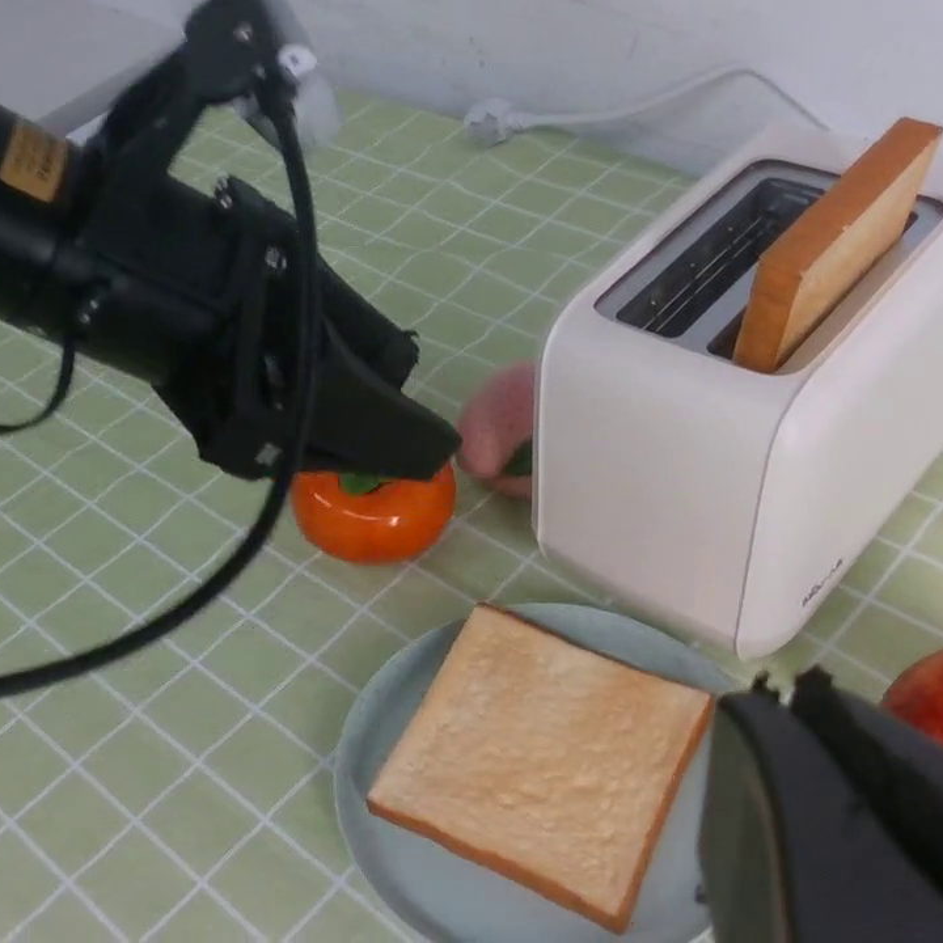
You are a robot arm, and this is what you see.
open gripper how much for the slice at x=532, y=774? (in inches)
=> The slice at x=532, y=774: about 4.5 in.
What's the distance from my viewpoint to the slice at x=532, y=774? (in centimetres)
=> Depth: 50.4 cm.
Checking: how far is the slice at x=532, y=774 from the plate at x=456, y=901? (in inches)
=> ~2.5 in
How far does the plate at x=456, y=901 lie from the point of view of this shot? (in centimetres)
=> The depth is 50.3 cm.
